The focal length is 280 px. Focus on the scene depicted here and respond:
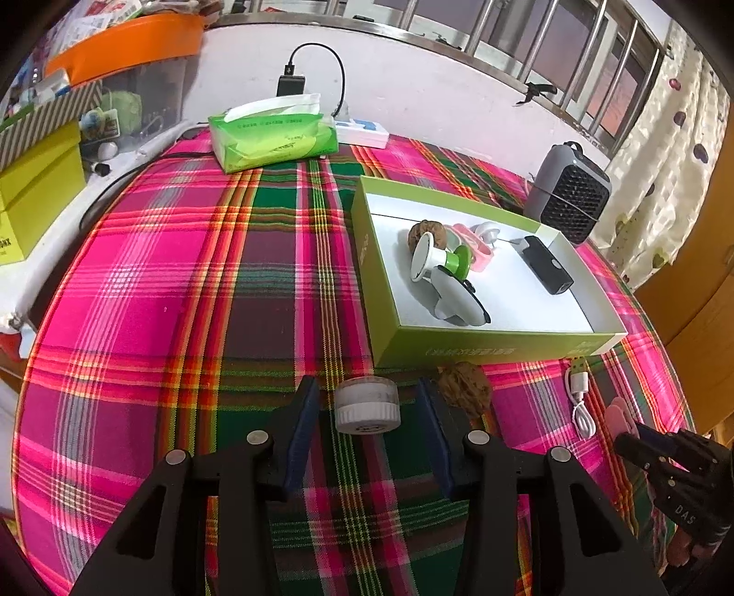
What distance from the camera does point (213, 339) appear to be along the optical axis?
5.08 inches

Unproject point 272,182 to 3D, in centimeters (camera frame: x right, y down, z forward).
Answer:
(-8.9, -12.2, 23.7)

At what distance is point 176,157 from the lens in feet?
0.790

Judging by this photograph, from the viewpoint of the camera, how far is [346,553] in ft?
0.273

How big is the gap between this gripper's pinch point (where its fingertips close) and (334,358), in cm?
2.2

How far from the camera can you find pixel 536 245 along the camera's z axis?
243 mm

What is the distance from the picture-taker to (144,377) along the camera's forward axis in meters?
0.104

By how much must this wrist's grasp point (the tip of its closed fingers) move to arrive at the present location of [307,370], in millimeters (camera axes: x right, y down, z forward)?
(-29, -6, 3)

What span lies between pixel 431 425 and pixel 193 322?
12.7cm

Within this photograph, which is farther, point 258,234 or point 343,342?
point 258,234

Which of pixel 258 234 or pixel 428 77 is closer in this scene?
pixel 258 234

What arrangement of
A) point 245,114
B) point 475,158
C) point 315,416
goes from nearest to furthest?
point 315,416 → point 245,114 → point 475,158

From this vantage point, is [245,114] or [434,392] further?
[245,114]

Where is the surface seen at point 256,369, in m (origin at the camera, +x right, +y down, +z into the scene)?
(-0.053, 0.028, 0.127)

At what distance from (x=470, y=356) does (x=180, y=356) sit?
0.152m

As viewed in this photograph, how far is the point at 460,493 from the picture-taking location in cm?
6.3

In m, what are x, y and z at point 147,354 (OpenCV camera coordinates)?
(-0.113, 0.022, 0.112)

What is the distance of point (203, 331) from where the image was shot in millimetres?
130

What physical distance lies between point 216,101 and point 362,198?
463 millimetres

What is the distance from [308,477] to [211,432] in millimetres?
47

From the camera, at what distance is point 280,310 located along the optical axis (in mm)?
152

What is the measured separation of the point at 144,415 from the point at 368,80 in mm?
570

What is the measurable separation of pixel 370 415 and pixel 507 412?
93mm

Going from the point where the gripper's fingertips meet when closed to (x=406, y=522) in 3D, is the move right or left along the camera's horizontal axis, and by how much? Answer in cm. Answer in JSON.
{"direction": "right", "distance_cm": 1.7}

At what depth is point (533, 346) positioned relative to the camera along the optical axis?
148mm

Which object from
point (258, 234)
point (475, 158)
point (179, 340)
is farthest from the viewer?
point (475, 158)

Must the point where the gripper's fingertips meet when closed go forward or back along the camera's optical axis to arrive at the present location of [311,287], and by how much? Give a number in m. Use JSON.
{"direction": "forward", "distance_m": 0.037}
